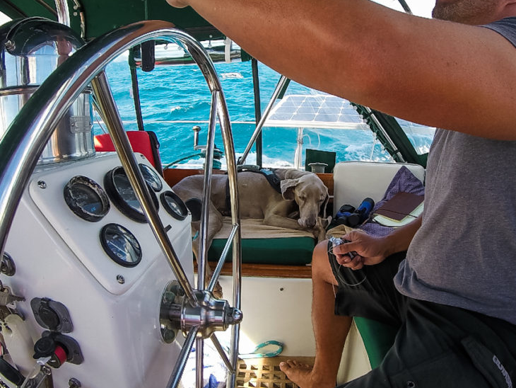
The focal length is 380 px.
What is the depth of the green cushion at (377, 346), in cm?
110.4
